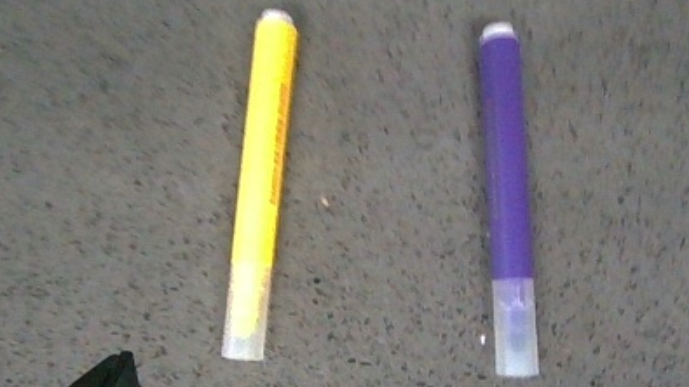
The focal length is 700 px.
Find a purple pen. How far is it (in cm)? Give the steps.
Pixel: (499, 53)
Edges: (498, 23), (518, 374)
Span in the image = √((518 - 498)² + (374 - 23)²) = 352 px
True span ≈ 12.8 cm
Depth = focal length · true span / span in the image = 700 · 12.8 / 352 = 25.5 cm
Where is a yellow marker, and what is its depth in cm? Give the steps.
Pixel: (274, 33)
Edges: (241, 360), (279, 11)
Span in the image = √((279 - 241)² + (360 - 11)²) = 351 px
True span ≈ 12.8 cm
Depth = focal length · true span / span in the image = 700 · 12.8 / 351 = 25.5 cm
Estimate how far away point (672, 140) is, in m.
0.259
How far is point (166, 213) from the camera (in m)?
0.259
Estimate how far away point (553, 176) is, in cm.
25.8
